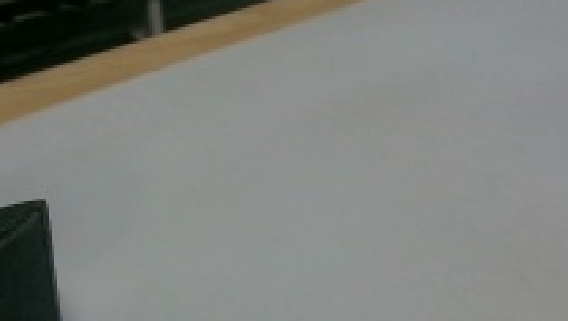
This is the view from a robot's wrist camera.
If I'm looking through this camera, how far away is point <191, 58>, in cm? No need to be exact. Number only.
46

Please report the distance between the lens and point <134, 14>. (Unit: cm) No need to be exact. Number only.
176

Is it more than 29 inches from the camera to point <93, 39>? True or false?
True

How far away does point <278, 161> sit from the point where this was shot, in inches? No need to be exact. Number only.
14

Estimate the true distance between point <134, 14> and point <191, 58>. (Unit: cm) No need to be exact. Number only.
139

